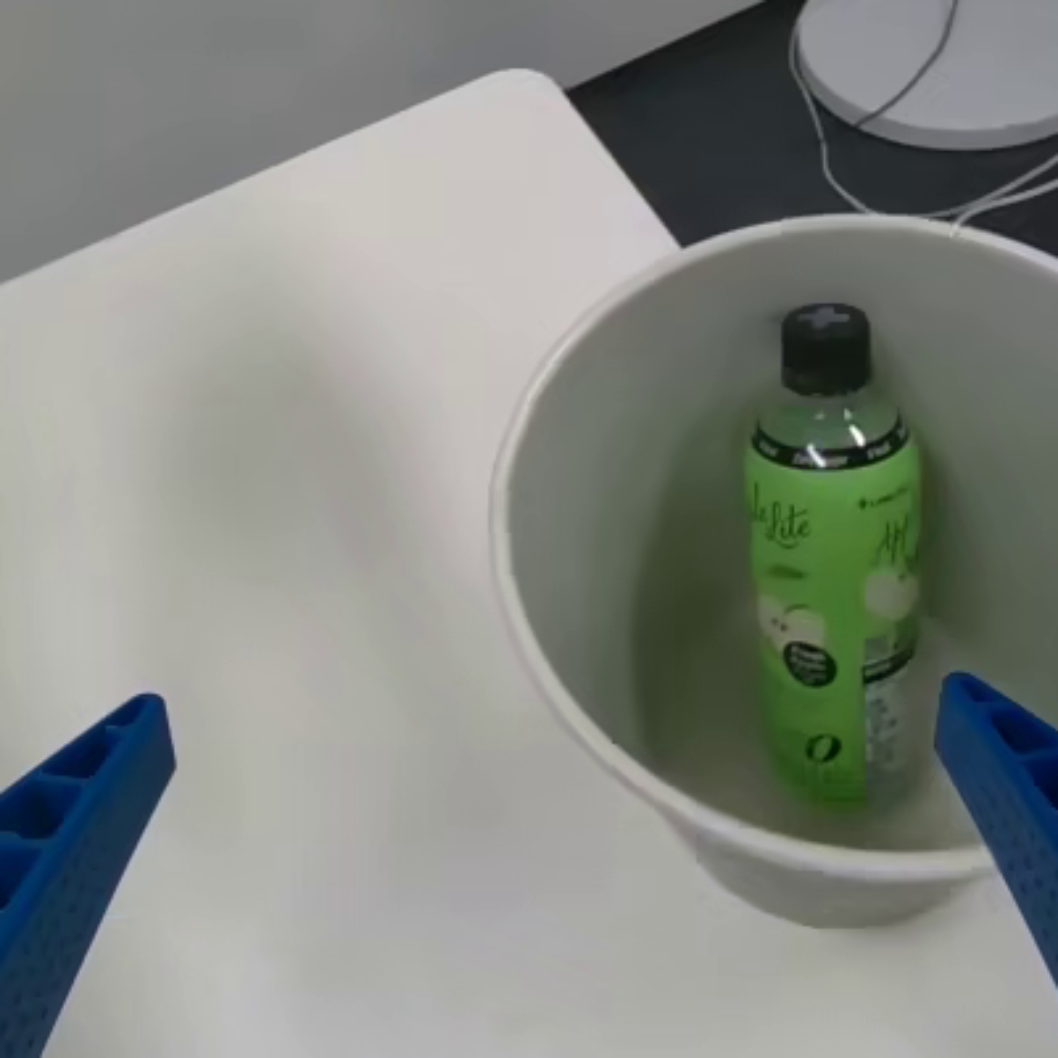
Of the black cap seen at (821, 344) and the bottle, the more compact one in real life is the black cap.
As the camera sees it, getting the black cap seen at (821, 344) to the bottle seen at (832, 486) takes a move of 0.5cm right, 4.8cm down and 0.4cm forward.
